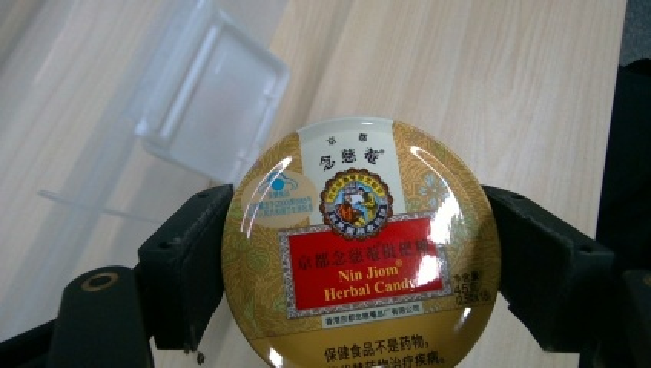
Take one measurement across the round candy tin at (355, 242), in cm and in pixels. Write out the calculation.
Physical span: about 6.6 cm
Endpoints: (223, 242), (498, 242)
Span in pixels = 498 - 223 = 275 px
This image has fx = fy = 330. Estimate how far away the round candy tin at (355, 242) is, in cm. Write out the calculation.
Distance = focal length * physical span / span in pixels = 330 * 6.6 / 275 = 7.9 cm
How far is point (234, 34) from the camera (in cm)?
14.8
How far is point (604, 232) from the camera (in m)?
0.28
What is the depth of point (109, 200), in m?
0.21
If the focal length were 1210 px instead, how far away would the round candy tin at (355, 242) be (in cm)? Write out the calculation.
Distance = focal length * physical span / span in pixels = 1210 * 6.6 / 275 = 29.0 cm
